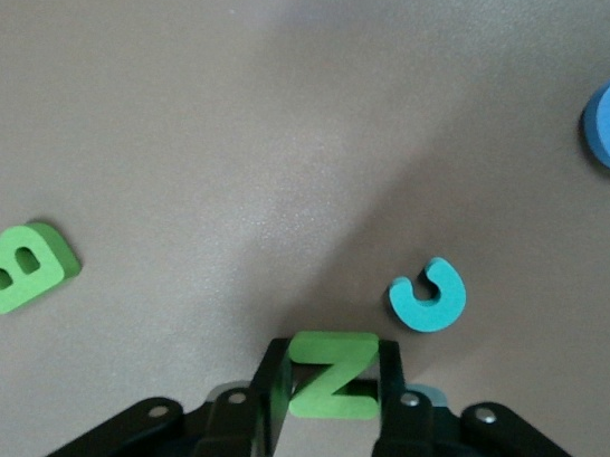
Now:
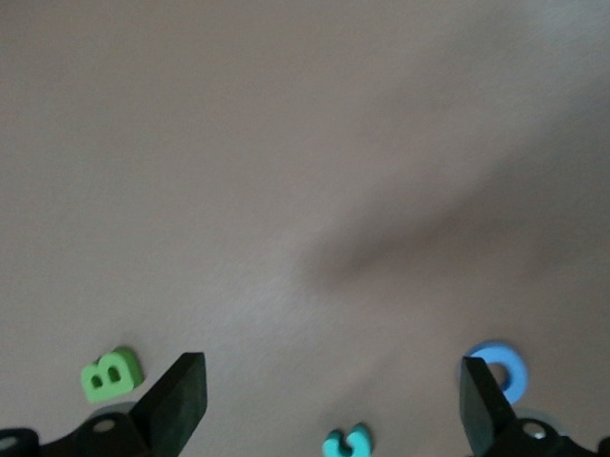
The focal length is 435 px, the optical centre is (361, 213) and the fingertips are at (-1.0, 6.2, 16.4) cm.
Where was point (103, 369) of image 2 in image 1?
[7, 251]
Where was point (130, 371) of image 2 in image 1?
[53, 251]
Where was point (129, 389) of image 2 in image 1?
[59, 280]
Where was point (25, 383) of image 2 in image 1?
out of view
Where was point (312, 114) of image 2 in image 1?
out of view
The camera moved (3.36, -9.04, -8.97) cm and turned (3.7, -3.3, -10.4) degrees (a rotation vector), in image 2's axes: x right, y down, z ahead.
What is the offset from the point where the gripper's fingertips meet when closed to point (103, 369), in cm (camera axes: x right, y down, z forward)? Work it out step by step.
In image 1: (7, 251)
Lens distortion: small
Corrected for the turn = (7, 251) rotated by (-3.7, 3.3, 10.4) degrees = (42, 217)
Disparity in y = 217 − 369 = -152 px
Pixels from centre = 217 − 213 = 4 px
Depth = (focal length × move down − pixels from centre × move ahead) ÷ disparity = (435 × (-9.04) − 4 × (-8.97)) ÷ (-152) = (-3932.4 − (-35.88)) ÷ (-152) = -3896.52 ÷ (-152) = 25.6 cm
Right of the camera ≈ -15.4 cm
Down from the camera ≈ 9.3 cm
Offset = (right, down, depth) − fingertips = (-15.4, 9.3, 25.6) − (-1.0, 6.2, 16.4) = (-14.4, 3.1, 9.2) cm
Between the fingers? no
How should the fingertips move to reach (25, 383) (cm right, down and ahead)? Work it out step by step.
In image 1: out of view, so can't triangulate
Depth ≈ 26.3 cm
Right of the camera ≈ -20.6 cm
Down from the camera ≈ 10.4 cm
Offset = (right, down, depth) − fingertips = (-20.6, 10.4, 26.3) − (-1.0, 6.2, 16.4) = (-19.6, 4.2, 9.9) cm
Between the fingers? no
